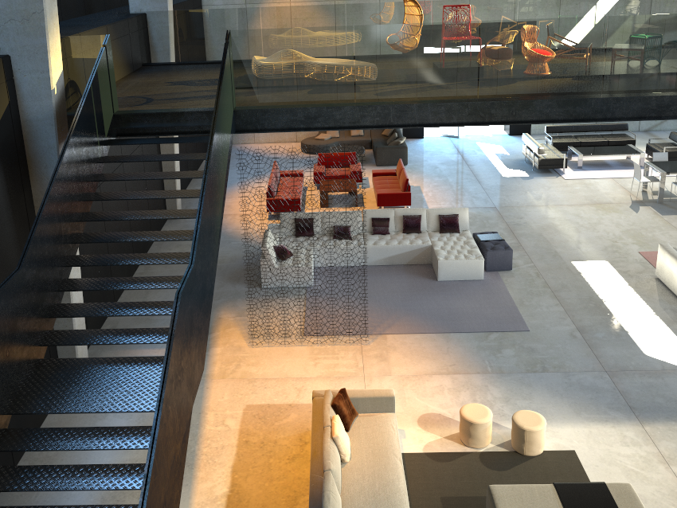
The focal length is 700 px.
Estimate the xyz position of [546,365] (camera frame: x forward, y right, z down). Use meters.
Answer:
(10.70, 3.05, 1.60)

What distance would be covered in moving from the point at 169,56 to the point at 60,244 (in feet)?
71.1

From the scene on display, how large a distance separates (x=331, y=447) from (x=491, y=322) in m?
4.68

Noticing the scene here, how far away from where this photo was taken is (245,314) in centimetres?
1227

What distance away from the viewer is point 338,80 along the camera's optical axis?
16089 mm

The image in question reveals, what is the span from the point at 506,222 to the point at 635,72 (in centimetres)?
483

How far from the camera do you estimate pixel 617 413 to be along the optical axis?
9.65 metres

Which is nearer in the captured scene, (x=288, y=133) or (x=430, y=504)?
(x=430, y=504)

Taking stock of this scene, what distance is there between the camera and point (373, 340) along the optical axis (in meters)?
11.4

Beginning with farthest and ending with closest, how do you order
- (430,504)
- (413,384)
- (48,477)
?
(413,384) → (430,504) → (48,477)

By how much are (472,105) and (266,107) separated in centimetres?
294

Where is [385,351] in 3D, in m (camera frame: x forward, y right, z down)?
(11.12, 0.72, 1.48)

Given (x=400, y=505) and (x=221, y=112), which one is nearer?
(x=400, y=505)

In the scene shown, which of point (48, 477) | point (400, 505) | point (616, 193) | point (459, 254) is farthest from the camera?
point (616, 193)

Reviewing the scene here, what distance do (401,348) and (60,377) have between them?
5.53m

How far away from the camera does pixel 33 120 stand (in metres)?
8.71

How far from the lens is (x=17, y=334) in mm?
6883

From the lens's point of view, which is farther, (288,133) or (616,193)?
(288,133)

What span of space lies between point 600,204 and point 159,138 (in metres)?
11.3

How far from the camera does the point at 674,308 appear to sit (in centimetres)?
1217

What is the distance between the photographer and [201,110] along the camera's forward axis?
32.0 feet

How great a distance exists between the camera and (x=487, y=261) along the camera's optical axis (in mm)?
13496

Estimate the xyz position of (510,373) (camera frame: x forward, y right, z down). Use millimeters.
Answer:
(10511, 2469, 1701)
